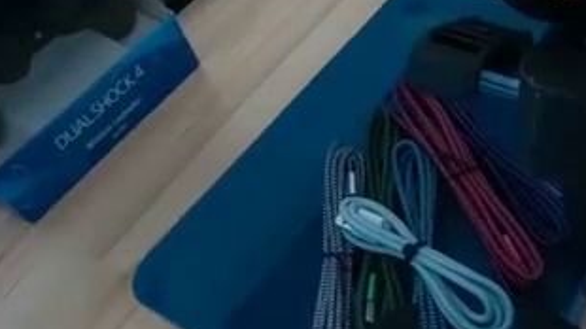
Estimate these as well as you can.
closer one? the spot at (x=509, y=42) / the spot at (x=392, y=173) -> The spot at (x=509, y=42), by the look of it.
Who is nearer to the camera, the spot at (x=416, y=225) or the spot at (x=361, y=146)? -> That's the spot at (x=416, y=225).
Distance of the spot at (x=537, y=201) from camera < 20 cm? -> nope
